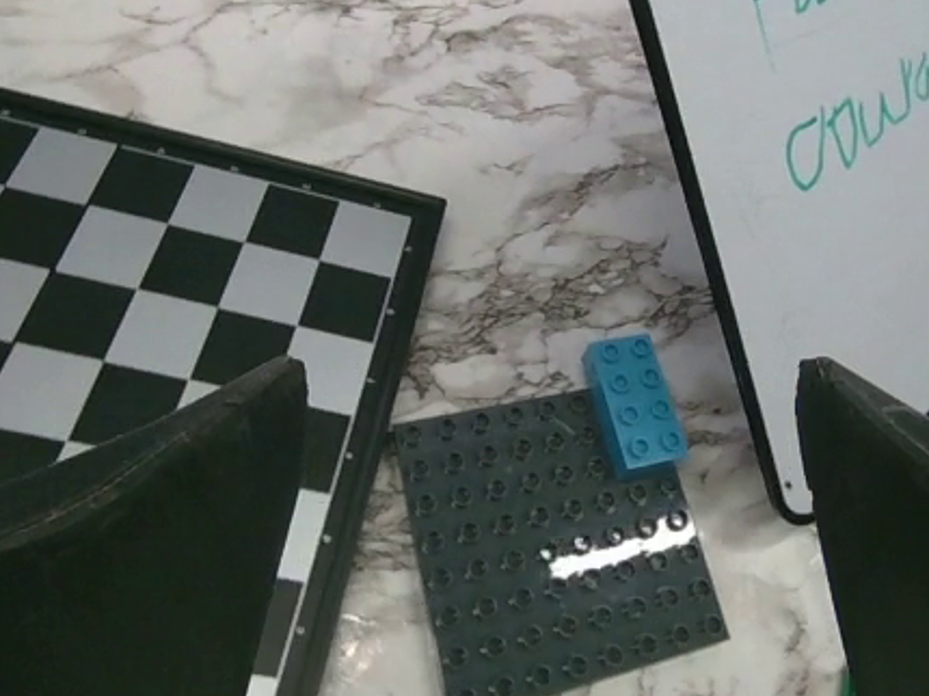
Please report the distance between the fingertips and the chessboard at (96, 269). 31.2 cm
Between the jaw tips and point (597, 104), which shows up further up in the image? point (597, 104)
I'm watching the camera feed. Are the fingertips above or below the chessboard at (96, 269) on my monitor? below
